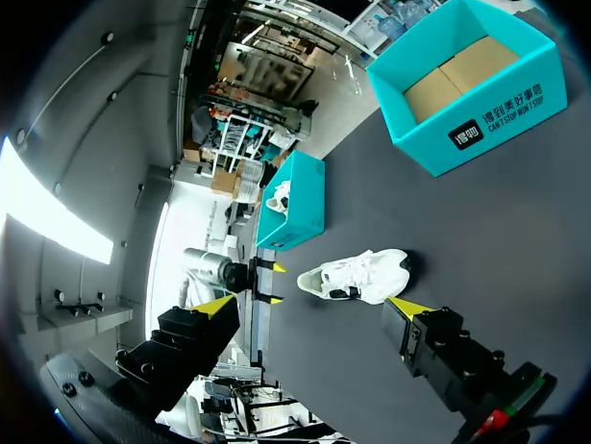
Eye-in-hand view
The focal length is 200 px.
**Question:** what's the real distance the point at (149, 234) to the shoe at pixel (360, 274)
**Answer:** My estimate is 5.24 metres.

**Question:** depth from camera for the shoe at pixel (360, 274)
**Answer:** Close to 0.37 metres.

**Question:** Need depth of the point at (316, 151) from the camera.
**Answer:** It's about 2.89 metres away.

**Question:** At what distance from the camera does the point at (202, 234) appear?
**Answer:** I'd estimate 4.58 metres.

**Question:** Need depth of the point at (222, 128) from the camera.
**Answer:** Its depth is about 3.29 metres.

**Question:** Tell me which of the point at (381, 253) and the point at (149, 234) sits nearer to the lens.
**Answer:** That would be the point at (381, 253).

